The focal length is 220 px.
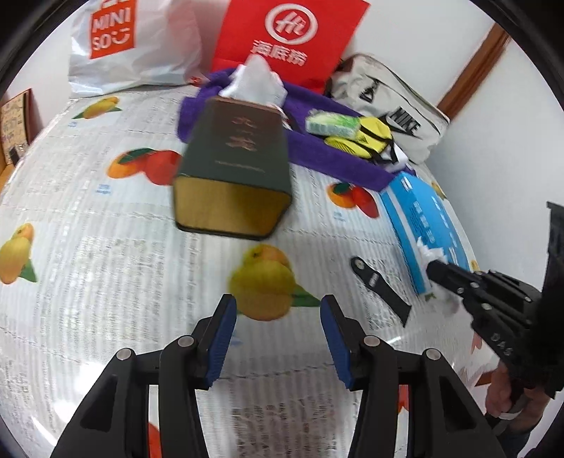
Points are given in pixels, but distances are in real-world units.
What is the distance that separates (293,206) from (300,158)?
2.81 inches

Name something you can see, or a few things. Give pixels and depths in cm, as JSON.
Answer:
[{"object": "tissue", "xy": [428, 254], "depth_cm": 15.9}, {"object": "blue pack", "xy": [423, 226], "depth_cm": 21.9}]

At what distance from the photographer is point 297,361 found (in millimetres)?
141

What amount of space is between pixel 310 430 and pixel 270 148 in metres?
0.212

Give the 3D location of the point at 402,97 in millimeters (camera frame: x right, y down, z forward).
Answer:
(278, -334, 344)

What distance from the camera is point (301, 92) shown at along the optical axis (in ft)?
1.102

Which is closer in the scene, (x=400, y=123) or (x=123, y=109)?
(x=123, y=109)

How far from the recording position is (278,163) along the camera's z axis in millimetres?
143

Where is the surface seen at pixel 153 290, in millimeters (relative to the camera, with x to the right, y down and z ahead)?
(-87, 32, 131)

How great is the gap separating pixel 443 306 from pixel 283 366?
0.248 metres

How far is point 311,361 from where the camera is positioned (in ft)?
0.474

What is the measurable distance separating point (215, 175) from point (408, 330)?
232mm

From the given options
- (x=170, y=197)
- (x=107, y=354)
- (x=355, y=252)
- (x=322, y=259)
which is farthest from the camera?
(x=355, y=252)

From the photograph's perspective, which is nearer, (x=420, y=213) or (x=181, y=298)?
(x=181, y=298)

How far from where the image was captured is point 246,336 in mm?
139

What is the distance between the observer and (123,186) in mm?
157

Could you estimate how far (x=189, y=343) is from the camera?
0.241 ft

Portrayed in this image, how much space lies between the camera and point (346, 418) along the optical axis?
12.7cm
